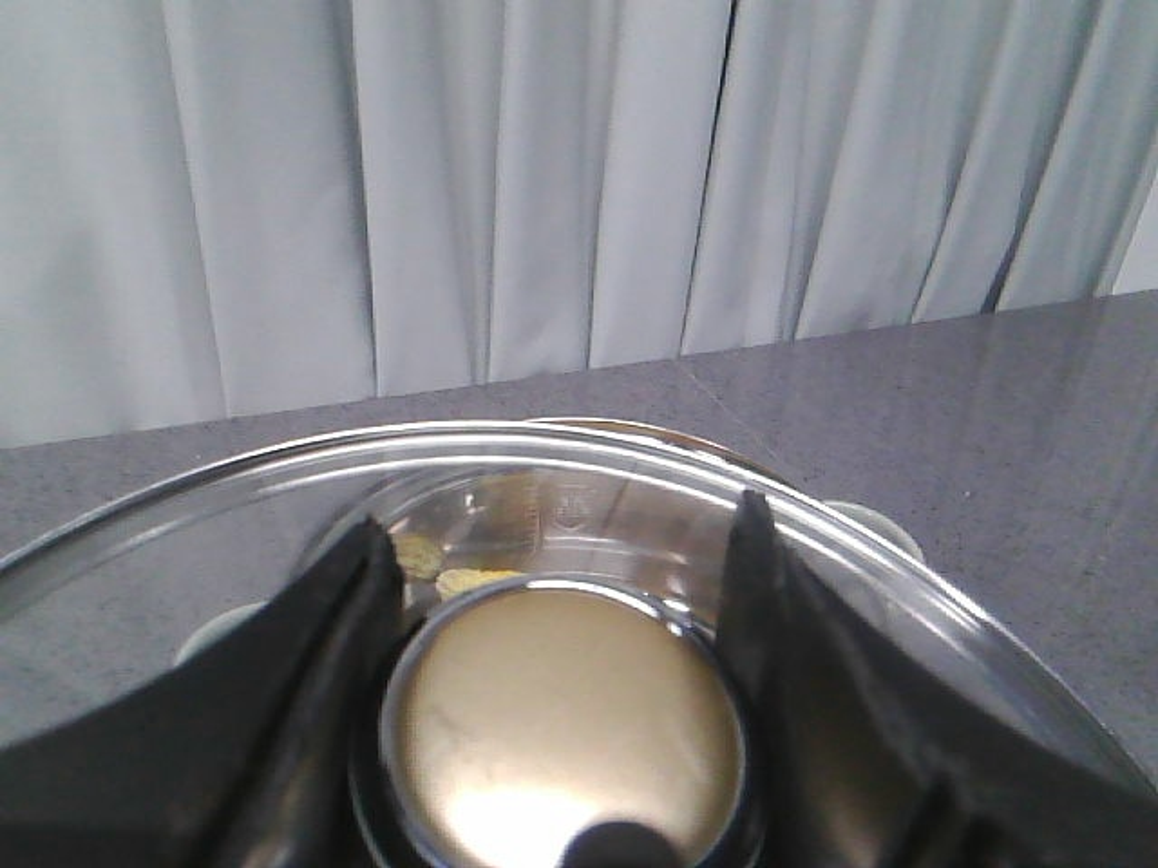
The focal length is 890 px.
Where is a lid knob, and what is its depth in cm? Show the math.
Pixel: (567, 722)
Edge pixels: (393, 728), (739, 728)
Size in pixels = 739 − 393 = 346 px
Real size ≈ 3.6 cm
Distance from the camera = focal length × real size ÷ size in pixels = 890 × 3.6 ÷ 346 = 9.3 cm
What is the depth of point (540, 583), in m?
0.109
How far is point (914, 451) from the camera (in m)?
0.703
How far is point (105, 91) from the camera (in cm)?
55.1
